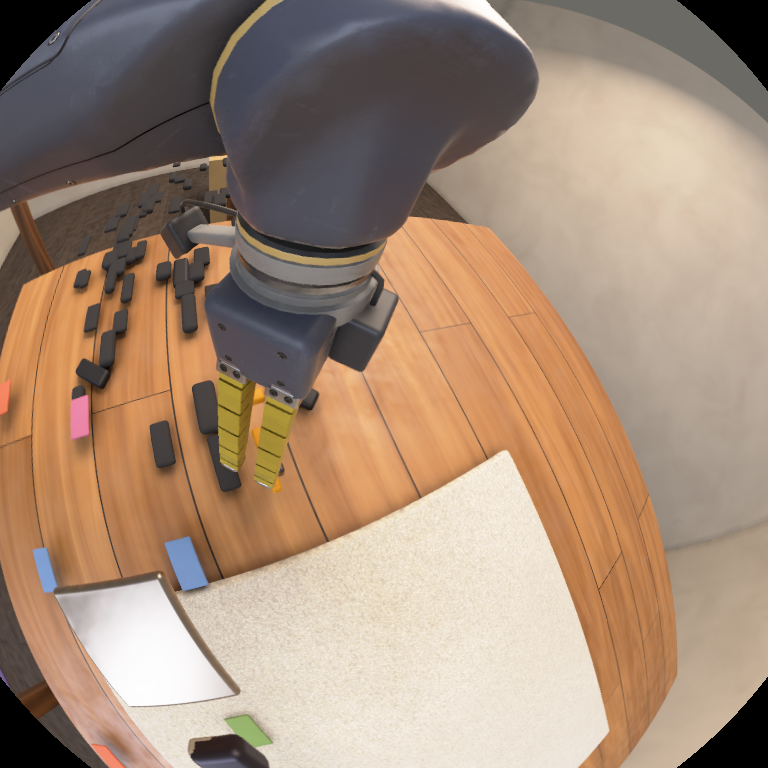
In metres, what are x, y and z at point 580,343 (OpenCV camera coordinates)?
(1.458, -0.300, 1.806)

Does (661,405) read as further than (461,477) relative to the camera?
Yes

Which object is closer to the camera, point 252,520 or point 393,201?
point 393,201

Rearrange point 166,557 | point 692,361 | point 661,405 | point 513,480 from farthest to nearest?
point 661,405 → point 692,361 → point 513,480 → point 166,557

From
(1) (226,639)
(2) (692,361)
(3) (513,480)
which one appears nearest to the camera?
(1) (226,639)

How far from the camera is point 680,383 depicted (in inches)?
45.96

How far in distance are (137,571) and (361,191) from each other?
365 mm

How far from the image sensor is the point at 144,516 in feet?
0.683

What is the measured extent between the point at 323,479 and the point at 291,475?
0.035m

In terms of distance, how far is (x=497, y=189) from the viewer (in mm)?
1973

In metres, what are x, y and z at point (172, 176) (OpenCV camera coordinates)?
(-0.495, -0.486, 0.428)

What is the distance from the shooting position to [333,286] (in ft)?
0.336

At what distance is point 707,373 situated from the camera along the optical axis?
97.9cm

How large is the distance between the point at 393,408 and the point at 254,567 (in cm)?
25.0

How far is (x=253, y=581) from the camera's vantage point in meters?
0.209

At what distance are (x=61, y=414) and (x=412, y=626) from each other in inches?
19.19

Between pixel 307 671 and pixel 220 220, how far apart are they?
1.902 m

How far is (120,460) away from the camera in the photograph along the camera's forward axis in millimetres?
220

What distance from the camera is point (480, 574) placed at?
11.04 inches

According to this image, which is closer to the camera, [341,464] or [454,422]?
[341,464]

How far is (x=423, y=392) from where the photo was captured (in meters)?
0.396

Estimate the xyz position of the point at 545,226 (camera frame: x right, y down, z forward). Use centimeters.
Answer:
(122.8, -119.8, 175.2)

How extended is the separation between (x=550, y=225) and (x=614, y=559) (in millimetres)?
2190
